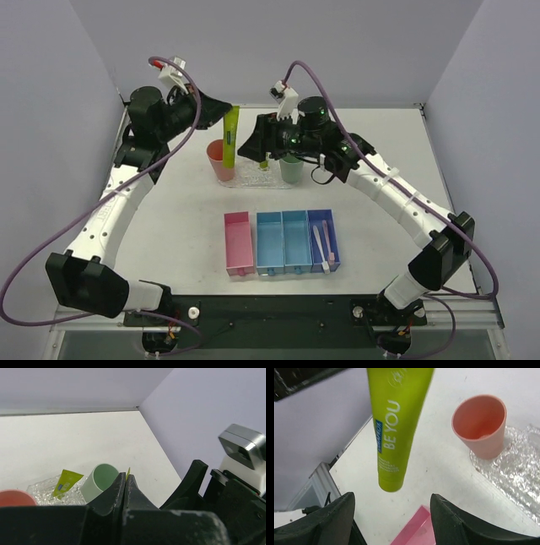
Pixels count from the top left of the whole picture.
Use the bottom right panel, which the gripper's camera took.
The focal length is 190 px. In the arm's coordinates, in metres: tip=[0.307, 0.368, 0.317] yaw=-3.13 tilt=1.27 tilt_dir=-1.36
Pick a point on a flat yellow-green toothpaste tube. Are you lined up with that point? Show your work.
Flat yellow-green toothpaste tube: at (394, 421)
Where the gripper would land if it went straight down: (473, 525)
Offset right in the picture: about 0.016 m (measured parallel to the ground, though from here the point appears left of the landing spot)
Offset up in the picture: about 0.053 m
Picture right, in the arm's axes = (cos(yaw), sin(yaw)) = (cos(-3.13), sin(-3.13)) = (-1.000, -0.012)
Picture up, in the arm's axes = (-sin(yaw), cos(yaw)) = (0.012, -1.000)
Move = offset right * picture right + offset up * picture up = 0.016 * (-1.000, -0.012) + 0.053 * (0.012, -1.000) = (-0.015, -0.053) m
New position = tip + move = (0.307, 0.368) + (-0.015, -0.053) = (0.292, 0.315) m
Length of the move = sqrt((-0.015)^2 + (-0.053)^2) = 0.055 m
Lined up (within 0.02 m)? 0.055 >= 0.02, so no
